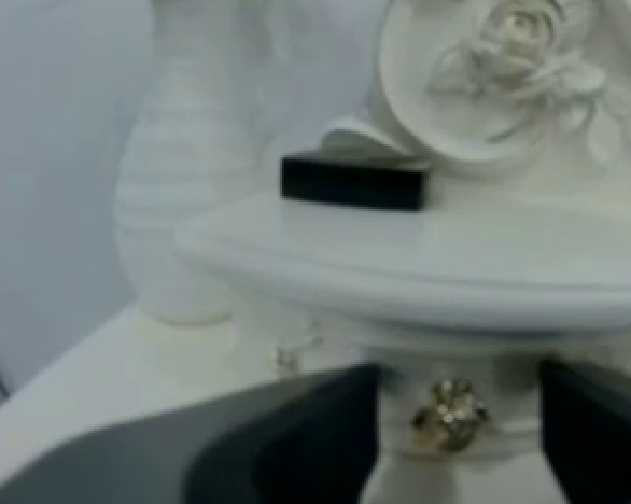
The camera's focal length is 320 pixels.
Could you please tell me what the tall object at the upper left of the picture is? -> A white vase.
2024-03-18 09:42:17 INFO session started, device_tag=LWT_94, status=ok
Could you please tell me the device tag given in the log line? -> The device tag is LWT_94.
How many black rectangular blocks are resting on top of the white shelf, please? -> There is one black rectangular block on the shelf.
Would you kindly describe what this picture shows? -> A dark gripper is in front of a white ornate piece of furniture with a gold-coloured knob, a black block on its shelf, a carved rose decoration and a white vase nearby.
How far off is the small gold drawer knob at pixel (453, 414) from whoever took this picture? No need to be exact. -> Approximately 10 cm.
